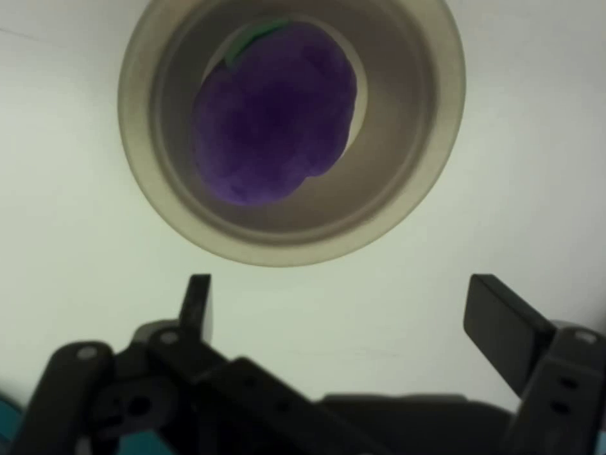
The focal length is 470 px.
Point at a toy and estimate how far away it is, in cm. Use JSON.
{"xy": [275, 116], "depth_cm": 19.7}
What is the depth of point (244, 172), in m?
0.209
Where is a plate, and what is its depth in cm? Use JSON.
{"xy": [280, 253], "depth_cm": 25.1}
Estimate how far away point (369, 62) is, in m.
0.230
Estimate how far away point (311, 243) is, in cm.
25.2
